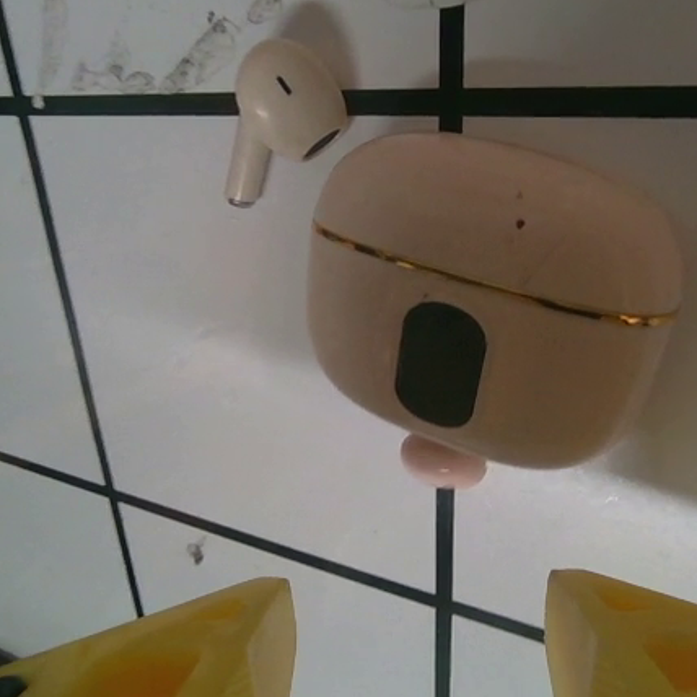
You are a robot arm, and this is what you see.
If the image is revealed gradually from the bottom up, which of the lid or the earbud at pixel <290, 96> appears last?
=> the earbud
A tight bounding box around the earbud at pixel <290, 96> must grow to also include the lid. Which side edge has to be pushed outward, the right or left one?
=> right
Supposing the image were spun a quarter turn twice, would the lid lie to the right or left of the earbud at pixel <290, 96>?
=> left
